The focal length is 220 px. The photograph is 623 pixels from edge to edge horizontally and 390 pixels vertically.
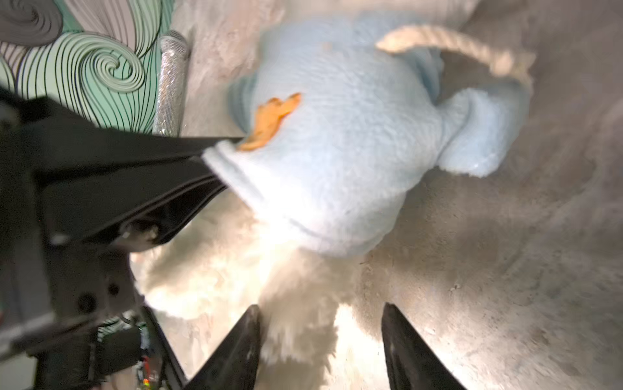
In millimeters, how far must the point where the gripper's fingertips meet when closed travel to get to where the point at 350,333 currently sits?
88

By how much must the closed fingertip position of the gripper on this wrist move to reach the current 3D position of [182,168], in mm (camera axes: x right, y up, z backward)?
(-61, 60, -4)

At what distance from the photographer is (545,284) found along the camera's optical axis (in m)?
0.104

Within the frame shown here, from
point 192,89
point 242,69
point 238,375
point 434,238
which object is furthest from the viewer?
point 192,89

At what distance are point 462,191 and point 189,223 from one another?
164 millimetres

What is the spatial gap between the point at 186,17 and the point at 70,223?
24.81 inches

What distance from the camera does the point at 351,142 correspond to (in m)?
0.077

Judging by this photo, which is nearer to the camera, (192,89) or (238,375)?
(238,375)

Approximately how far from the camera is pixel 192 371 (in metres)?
0.314

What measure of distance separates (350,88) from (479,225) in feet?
0.341

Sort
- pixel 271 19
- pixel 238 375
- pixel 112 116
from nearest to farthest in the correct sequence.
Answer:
1. pixel 238 375
2. pixel 271 19
3. pixel 112 116

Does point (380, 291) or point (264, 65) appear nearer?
point (264, 65)

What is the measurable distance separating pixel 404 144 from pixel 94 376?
540 mm

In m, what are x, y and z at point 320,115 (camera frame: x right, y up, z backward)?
(0.000, 0.026, -0.079)

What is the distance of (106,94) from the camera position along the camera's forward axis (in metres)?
0.552

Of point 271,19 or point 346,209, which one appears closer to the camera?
point 346,209

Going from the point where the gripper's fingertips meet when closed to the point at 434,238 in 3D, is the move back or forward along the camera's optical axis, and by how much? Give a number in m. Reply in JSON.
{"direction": "forward", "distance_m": 0.042}

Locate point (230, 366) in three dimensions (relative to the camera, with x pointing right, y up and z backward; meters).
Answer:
(-0.026, -0.048, -0.064)

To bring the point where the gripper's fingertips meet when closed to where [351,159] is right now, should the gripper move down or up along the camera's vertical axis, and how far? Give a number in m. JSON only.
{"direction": "up", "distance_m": 0.061}

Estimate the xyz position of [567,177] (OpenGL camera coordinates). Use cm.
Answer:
(11.7, 0.6, -10.3)

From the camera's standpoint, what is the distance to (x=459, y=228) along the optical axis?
12.8cm

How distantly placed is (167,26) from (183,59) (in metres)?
0.298

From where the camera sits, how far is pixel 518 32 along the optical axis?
0.395 feet

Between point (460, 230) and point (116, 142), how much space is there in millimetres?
174

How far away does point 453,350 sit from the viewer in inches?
4.87

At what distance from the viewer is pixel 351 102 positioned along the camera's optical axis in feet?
0.253

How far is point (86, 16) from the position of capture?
1.678 feet
